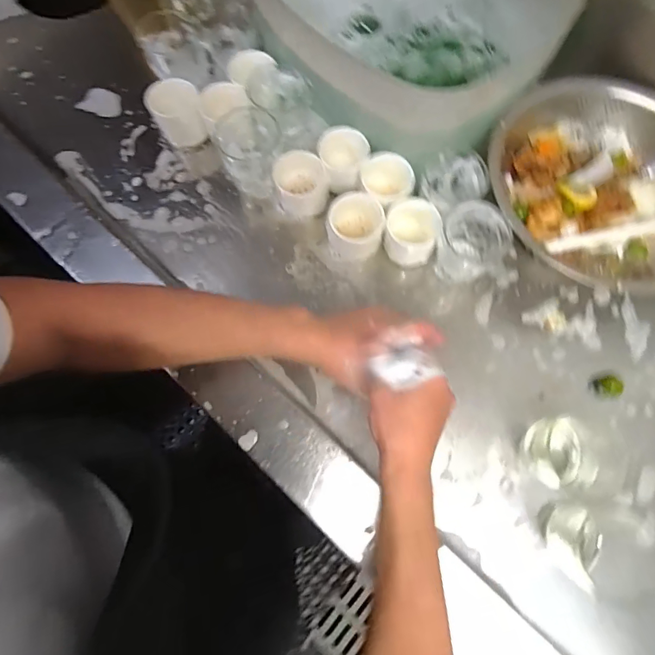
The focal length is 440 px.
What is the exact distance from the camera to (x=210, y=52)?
603 mm

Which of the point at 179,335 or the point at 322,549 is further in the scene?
the point at 322,549

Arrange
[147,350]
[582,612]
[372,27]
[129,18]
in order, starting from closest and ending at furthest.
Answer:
[147,350] → [582,612] → [372,27] → [129,18]

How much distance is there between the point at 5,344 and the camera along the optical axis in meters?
0.326

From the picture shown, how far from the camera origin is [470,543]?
481 mm

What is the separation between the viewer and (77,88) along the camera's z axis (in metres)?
0.648

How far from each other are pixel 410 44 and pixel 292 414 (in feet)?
1.529

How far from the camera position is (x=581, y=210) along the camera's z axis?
0.496 meters

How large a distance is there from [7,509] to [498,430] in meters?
0.457

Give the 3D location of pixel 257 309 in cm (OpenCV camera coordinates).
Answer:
(-6.7, -2.0, 44.0)

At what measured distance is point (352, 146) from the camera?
0.555 meters

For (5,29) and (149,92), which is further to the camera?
(5,29)

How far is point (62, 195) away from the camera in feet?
1.904

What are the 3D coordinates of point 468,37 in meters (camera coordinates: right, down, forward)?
(0.176, -0.359, 0.489)

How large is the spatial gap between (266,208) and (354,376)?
0.280m

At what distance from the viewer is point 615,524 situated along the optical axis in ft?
1.544

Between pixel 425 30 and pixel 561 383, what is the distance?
1.535ft

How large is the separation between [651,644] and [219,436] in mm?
1092

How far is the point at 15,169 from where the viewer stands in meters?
0.589

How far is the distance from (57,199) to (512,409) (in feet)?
2.078

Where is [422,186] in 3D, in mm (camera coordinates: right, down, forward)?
(115, -170, 497)

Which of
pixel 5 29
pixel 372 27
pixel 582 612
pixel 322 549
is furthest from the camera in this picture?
pixel 322 549

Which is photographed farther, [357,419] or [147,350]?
[357,419]
